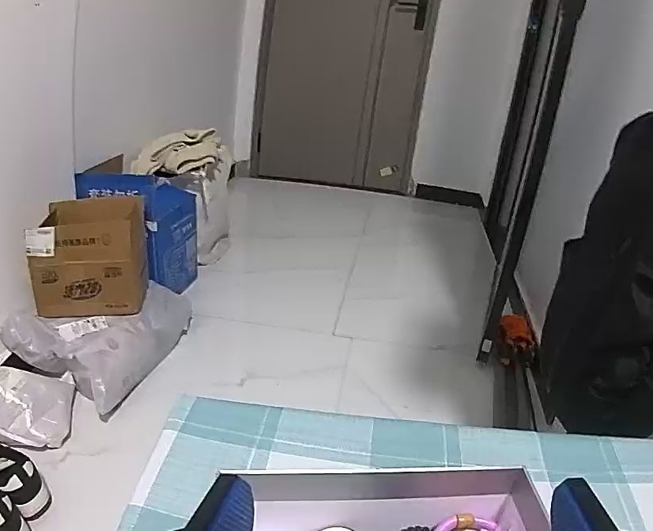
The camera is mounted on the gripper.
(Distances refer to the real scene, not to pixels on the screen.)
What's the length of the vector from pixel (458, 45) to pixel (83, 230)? From pixel (458, 45) to pixel (83, 230) it is 1.959 metres.
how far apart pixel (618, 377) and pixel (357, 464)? Pixel (618, 377) and pixel (357, 464) are 0.356 metres apart.
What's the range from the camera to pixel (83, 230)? The camera sees pixel (83, 230) at a depth of 0.955 metres.
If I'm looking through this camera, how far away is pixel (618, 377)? Pixel (618, 377) is at a depth of 0.485 metres.
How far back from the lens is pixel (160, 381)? Pixel (160, 381) lies at roughly 1.046 metres from the camera.
